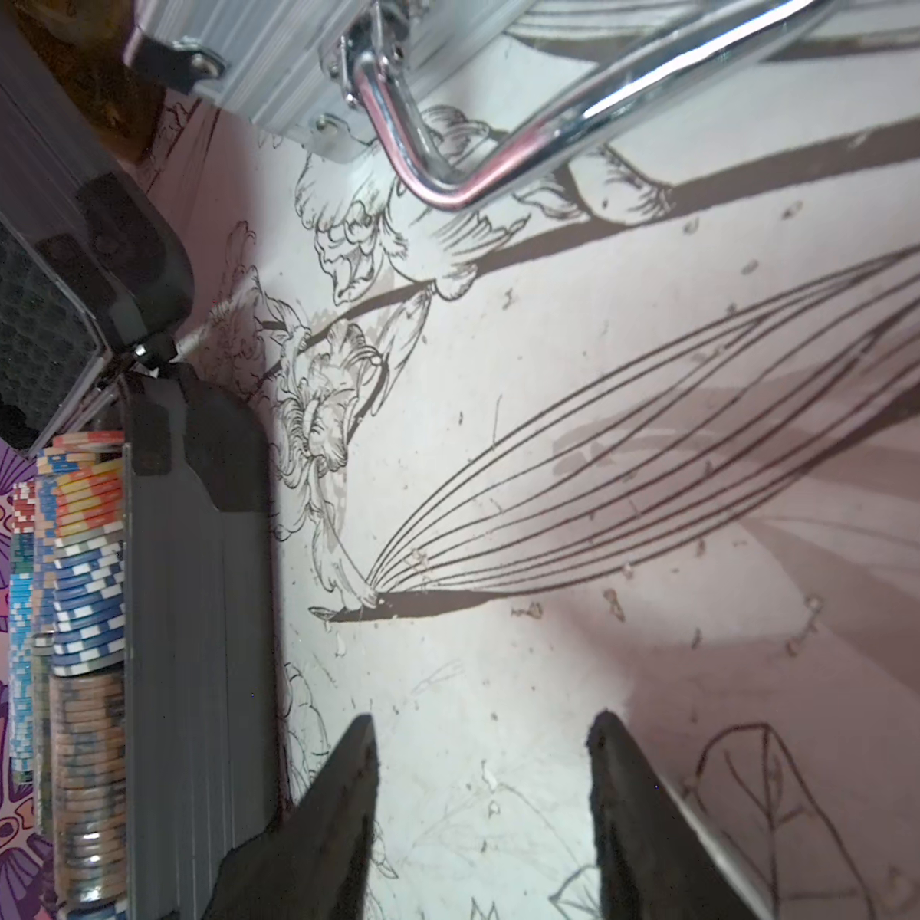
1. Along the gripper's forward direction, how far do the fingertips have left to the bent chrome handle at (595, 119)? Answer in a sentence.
Measured along the approach axis, the fingertips are short of the bent chrome handle at (595, 119) by 5 cm.
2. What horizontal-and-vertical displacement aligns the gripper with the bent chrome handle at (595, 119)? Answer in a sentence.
Getting the TCP in line with the bent chrome handle at (595, 119) takes 2 cm to the right and 10 cm up.
